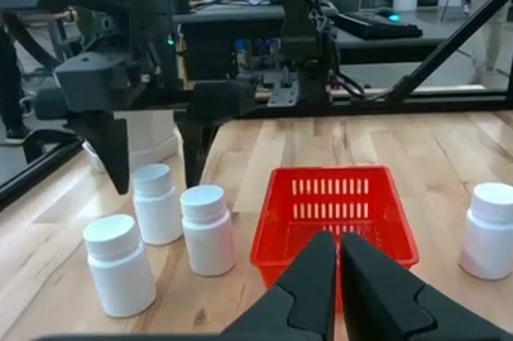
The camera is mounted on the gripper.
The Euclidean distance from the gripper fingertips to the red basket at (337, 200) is 250 millimeters.
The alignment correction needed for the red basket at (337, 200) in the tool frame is 22 millimeters to the right and 85 millimeters down.
